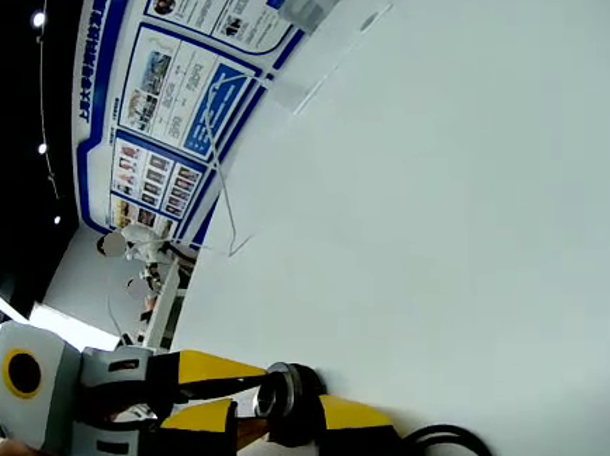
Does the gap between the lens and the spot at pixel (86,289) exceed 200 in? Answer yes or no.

no

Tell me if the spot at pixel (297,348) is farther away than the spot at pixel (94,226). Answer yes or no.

no

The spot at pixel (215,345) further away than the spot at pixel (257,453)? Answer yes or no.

yes

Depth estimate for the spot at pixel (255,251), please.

The camera depth at the spot at pixel (255,251) is 13.0 in.

